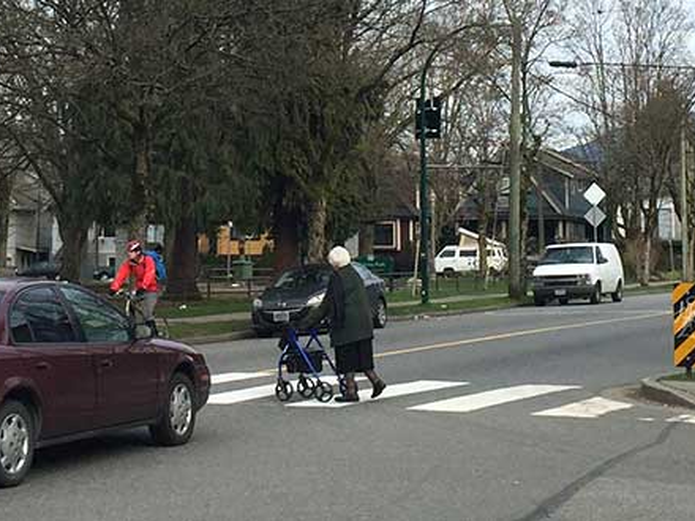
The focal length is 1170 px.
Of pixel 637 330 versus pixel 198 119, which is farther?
pixel 198 119

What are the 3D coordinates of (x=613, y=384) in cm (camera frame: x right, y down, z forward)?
(354, 165, 1554)

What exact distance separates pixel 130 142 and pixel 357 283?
2119 centimetres

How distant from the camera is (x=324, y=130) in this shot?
3225 centimetres

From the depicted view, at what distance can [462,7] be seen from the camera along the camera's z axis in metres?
34.8

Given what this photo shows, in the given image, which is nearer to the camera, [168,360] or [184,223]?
[168,360]

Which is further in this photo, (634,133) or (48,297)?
(634,133)

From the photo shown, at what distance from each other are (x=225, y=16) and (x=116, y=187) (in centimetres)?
1178

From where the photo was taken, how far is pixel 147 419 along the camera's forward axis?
9974 millimetres

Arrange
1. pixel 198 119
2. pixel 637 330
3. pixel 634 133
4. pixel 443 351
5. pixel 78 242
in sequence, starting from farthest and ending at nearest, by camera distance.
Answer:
pixel 634 133
pixel 78 242
pixel 198 119
pixel 637 330
pixel 443 351

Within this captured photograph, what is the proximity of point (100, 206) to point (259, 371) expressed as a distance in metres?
19.5

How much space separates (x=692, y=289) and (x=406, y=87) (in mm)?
33057

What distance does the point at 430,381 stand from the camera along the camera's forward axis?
51.6 feet

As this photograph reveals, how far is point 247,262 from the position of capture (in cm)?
5918

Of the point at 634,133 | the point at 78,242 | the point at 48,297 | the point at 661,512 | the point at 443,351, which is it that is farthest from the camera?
the point at 634,133

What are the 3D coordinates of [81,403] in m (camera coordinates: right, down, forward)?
(-2.05, 1.10, 9.01)

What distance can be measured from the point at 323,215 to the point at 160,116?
6.39 metres

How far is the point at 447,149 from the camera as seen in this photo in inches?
2313

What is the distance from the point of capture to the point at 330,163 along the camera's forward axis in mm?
32562

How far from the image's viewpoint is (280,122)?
31529mm

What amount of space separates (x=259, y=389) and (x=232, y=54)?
36.8 ft

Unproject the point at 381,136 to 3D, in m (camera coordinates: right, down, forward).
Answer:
(1.24, -4.53, 42.72)

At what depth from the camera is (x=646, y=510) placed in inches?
303
